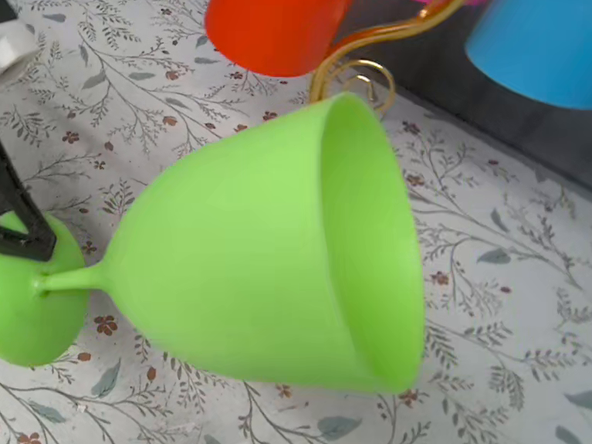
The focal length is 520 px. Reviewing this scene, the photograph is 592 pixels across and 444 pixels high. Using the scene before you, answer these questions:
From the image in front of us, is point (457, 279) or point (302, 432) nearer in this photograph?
point (302, 432)

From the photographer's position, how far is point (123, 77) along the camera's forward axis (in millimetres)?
555

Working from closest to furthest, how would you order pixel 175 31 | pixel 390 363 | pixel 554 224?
pixel 390 363 < pixel 554 224 < pixel 175 31

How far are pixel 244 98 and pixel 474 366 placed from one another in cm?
31.7

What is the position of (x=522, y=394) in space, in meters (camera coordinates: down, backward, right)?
(0.115, -0.457, 0.148)

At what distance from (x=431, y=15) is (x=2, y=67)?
24.1 centimetres

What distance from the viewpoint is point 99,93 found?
0.527 metres

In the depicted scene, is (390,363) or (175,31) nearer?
(390,363)

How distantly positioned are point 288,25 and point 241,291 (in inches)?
8.23

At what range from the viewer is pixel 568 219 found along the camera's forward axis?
59.9 centimetres

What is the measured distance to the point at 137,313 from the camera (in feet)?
0.565

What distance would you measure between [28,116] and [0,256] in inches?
12.59

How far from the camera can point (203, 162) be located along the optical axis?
16.3 centimetres

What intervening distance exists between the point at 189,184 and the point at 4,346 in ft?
0.403

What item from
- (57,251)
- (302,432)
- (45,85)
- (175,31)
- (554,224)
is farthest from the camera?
(175,31)

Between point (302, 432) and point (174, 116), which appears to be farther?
point (174, 116)

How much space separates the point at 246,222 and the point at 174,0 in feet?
2.041

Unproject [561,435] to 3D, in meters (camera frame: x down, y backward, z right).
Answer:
(0.135, -0.446, 0.166)

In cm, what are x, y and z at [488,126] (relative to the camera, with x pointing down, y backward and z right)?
(-9.9, -67.9, 19.1)

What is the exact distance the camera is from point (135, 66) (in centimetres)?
57.4

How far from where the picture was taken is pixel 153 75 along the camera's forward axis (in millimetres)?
572

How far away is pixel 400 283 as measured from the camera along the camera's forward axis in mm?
201

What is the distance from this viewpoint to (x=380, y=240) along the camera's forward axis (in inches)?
8.05
